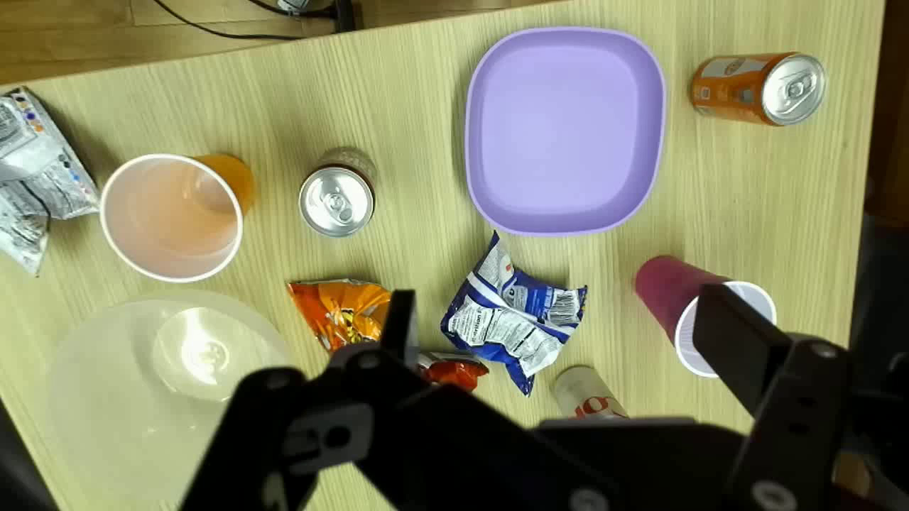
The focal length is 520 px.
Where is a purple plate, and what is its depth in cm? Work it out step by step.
Location: (564, 135)
Endpoints: (464, 131), (664, 131)
Apparent span = 664 − 464 = 200 px
Actual span ≈ 18.6 cm
Distance from the camera = focal length × actual span ÷ apparent span = 520 × 18.6 ÷ 200 = 48.4 cm
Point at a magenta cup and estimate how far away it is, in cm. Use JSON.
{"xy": [668, 292], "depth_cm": 48.4}
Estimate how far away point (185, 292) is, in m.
0.451
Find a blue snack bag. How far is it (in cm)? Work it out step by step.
Location: (515, 319)
Endpoints: (462, 283), (563, 346)
Apparent span = √((563 − 462)² + (346 − 283)²) = 119 px
Actual span ≈ 11.6 cm
Distance from the camera = focal length × actual span ÷ apparent span = 520 × 11.6 ÷ 119 = 50.7 cm
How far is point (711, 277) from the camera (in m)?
0.461
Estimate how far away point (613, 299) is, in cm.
56.1
